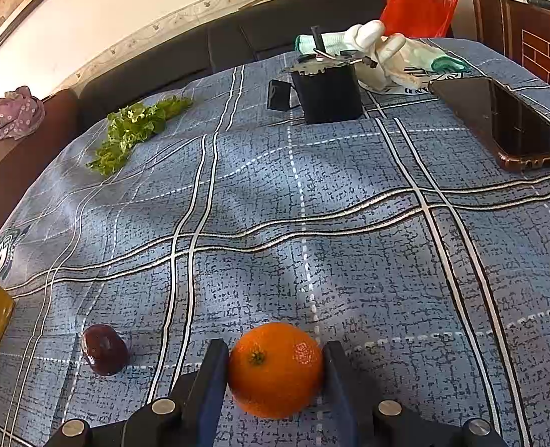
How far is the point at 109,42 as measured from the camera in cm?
133.5

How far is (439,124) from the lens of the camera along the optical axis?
0.209 m

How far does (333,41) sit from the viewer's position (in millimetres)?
253

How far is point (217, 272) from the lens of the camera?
0.566ft

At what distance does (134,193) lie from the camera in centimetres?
27.6

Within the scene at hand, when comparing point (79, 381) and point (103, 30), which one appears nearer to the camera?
point (79, 381)

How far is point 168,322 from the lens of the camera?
0.520 feet

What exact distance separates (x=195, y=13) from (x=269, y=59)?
3.882 feet

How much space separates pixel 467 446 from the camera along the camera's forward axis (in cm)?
4.9

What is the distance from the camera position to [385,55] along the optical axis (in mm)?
247

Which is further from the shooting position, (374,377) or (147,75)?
(147,75)

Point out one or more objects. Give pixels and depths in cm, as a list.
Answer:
- plum (105, 351): 13.5 cm
- box (329, 91): 24.3 cm
- tablecloth (377, 249): 14.9 cm
- tangerine (276, 377): 9.7 cm
- phone (512, 123): 17.8 cm

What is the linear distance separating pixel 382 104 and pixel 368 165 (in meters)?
0.112

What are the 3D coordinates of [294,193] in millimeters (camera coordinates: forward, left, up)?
(202, -13, 20)

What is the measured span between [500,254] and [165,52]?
1.526m

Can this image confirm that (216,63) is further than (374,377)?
Yes

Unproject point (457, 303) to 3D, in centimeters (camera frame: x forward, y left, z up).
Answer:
(11.4, -8.0, -3.2)

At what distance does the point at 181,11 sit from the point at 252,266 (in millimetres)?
1630
